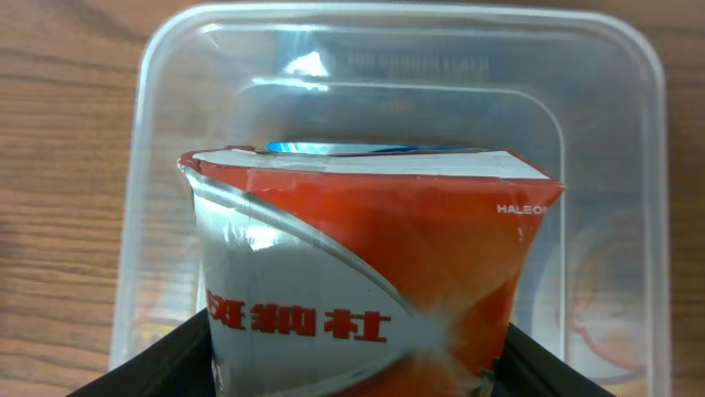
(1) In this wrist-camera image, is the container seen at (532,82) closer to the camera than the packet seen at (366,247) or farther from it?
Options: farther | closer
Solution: farther
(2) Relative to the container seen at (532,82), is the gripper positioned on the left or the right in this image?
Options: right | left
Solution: left
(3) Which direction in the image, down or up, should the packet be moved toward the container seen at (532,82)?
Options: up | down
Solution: up
